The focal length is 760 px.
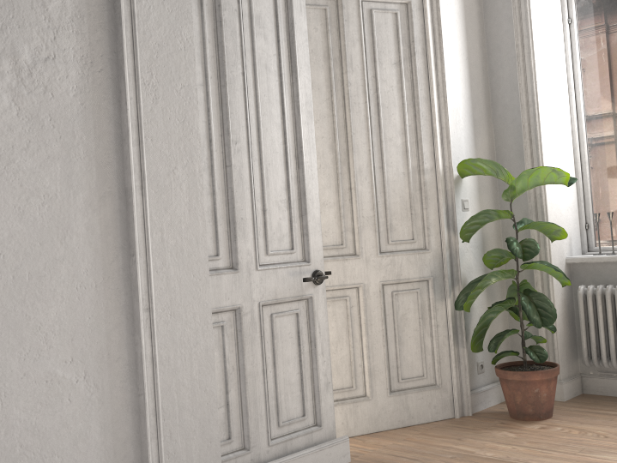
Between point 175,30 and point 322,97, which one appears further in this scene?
point 322,97

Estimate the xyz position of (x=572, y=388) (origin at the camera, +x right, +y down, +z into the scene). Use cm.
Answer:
(178, 106, 513)

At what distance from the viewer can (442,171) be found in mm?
4863

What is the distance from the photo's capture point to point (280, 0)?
3987mm

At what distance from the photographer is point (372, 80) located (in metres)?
4.71

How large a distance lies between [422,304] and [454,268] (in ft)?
1.05

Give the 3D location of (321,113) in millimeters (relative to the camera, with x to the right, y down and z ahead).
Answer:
(78, -714, 4581)

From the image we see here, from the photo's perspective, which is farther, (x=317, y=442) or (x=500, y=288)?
(x=500, y=288)

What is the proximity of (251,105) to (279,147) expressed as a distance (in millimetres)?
263

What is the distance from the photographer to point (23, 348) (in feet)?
9.44

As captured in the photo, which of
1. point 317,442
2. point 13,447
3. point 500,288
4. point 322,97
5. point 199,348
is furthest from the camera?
point 500,288

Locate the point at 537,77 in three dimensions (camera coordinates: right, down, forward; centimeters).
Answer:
(155, -104, 510)

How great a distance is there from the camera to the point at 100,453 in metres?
3.08

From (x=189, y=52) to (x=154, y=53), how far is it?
0.62 ft

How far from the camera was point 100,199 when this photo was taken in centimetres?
314

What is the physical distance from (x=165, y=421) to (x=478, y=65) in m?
3.32

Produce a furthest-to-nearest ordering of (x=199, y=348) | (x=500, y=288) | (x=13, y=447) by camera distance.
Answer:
(x=500, y=288) > (x=199, y=348) > (x=13, y=447)

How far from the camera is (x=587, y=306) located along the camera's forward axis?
5.11m

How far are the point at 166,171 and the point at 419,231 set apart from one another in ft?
6.45

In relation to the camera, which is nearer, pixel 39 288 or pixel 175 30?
pixel 39 288

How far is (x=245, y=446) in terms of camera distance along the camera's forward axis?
364cm

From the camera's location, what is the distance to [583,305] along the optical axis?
504 centimetres

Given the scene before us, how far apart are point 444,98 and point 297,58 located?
1.27 meters
